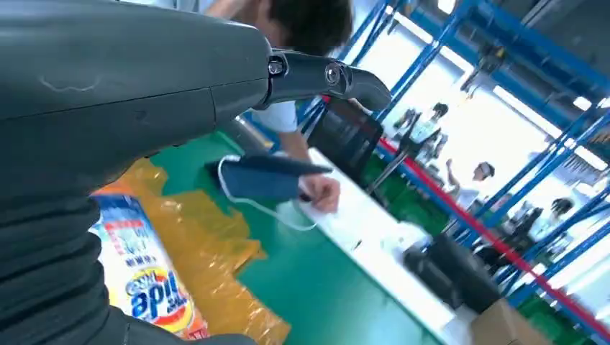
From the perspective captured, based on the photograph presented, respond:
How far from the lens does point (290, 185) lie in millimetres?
689

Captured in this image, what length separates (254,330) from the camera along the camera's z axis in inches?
14.22
